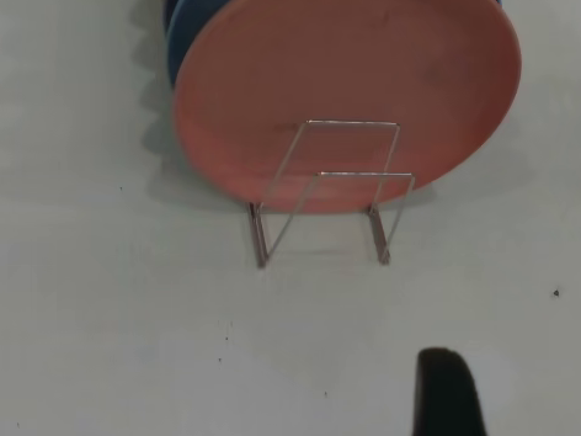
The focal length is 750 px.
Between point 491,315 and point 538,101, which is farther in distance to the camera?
point 538,101

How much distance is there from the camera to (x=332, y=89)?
0.446 m

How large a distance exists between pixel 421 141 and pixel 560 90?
204 millimetres

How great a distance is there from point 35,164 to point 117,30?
130 mm

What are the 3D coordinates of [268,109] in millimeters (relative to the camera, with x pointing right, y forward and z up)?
(-13, 453, 65)

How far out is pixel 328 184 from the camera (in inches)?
19.99

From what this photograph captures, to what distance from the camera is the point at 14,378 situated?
42.5 cm

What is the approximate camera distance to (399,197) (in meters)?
0.537

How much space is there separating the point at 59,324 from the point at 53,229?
2.49 inches

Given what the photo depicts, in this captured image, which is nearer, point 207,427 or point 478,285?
point 207,427

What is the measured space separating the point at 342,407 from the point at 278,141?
16.9 centimetres

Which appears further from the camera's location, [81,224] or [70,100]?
[70,100]

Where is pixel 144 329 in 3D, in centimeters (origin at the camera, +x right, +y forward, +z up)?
(-8.7, 45.2, -6.6)

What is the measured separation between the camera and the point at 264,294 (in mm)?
478

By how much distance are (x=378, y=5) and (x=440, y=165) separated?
0.141 metres

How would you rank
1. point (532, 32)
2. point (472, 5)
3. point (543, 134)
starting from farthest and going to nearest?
point (532, 32)
point (543, 134)
point (472, 5)

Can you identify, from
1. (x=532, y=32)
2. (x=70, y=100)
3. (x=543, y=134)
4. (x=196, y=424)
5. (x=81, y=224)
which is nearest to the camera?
(x=196, y=424)

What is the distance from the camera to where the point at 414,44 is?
0.421 m

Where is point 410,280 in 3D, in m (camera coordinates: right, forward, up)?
(0.081, 0.504, -0.042)

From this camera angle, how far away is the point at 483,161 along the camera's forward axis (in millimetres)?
571

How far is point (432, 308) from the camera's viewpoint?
1.628ft

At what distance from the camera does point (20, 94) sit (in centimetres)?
52.0

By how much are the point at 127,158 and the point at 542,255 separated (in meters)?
0.298
